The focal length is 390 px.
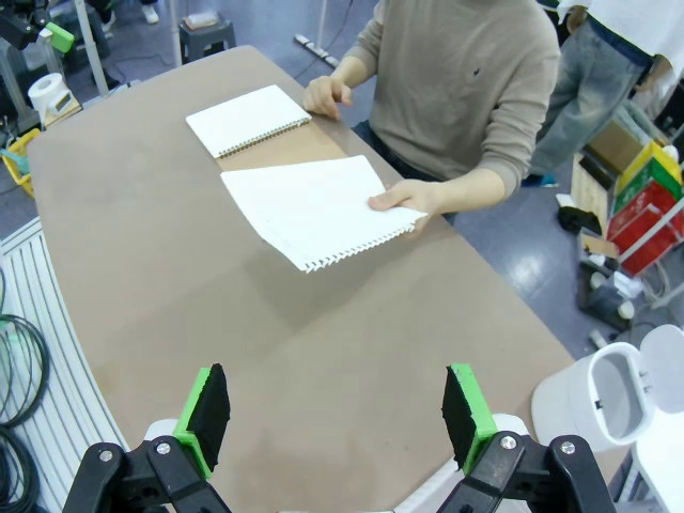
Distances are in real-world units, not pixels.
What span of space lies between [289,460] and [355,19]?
319.5 cm

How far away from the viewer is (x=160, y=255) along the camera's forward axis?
1.779ft

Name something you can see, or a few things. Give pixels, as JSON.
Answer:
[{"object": "paper", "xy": [315, 210]}]

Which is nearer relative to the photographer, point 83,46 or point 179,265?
point 179,265

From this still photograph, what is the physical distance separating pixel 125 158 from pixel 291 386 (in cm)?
50.9

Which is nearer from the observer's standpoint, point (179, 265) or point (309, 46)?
point (179, 265)

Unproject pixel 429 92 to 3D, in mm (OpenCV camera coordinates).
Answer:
(172, -346, 713)

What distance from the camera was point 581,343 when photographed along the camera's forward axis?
1.60m

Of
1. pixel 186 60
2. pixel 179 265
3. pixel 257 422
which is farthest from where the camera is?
pixel 186 60

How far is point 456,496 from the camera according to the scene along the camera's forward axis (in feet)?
0.25

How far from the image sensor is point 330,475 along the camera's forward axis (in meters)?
0.43

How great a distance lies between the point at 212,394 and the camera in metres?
0.12

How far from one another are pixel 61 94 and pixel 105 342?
1680 mm

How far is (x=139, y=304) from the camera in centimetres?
50.0

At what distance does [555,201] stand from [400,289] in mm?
1909

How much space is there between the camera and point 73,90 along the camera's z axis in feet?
6.56

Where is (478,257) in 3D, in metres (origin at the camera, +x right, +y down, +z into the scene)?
(0.224, -0.014, 0.619)

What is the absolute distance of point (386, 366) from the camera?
50.8 cm
